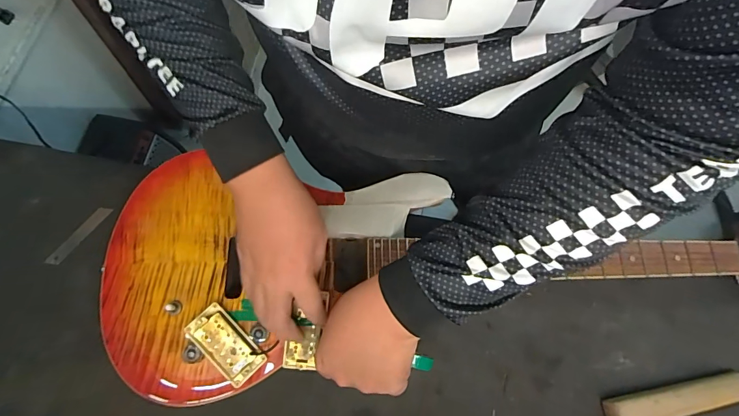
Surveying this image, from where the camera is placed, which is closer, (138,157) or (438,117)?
(438,117)

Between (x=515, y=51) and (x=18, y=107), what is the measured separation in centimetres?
114.0

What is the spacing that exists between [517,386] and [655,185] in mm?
362

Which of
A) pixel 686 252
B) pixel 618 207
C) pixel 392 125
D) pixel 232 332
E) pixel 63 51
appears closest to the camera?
pixel 618 207

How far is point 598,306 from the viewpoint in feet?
1.79

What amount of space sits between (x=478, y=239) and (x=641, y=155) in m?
0.12

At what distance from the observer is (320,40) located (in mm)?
238

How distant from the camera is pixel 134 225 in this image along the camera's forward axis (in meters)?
0.52

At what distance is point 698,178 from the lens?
23.5cm

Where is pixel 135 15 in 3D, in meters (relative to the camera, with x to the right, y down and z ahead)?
(-0.195, -0.160, 0.326)

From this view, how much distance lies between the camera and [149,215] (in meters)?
0.52

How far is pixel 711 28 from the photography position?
0.631 ft

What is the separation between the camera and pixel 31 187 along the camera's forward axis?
0.62 meters

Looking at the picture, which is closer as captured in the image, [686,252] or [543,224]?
[543,224]

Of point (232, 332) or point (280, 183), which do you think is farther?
point (232, 332)

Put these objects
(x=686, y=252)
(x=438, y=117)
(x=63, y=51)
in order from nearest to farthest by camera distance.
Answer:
1. (x=438, y=117)
2. (x=686, y=252)
3. (x=63, y=51)

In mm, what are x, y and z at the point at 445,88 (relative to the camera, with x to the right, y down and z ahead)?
(51, -81, 266)

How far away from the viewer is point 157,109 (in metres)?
1.33

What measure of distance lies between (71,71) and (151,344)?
0.97 m

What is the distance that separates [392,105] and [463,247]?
12.6 cm

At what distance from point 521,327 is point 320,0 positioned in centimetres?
48.0

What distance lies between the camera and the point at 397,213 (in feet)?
1.75

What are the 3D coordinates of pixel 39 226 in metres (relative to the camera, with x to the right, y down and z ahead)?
(-0.524, 0.029, 0.632)
